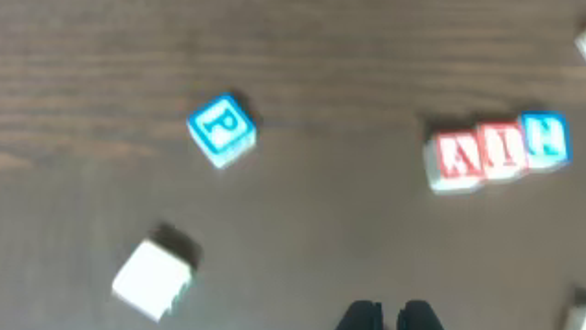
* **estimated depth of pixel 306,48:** 41.7 cm
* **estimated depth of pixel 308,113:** 40.5 cm
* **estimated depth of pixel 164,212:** 38.4 cm
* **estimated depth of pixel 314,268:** 38.0 cm
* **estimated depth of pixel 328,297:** 37.6 cm
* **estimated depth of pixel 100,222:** 38.1 cm
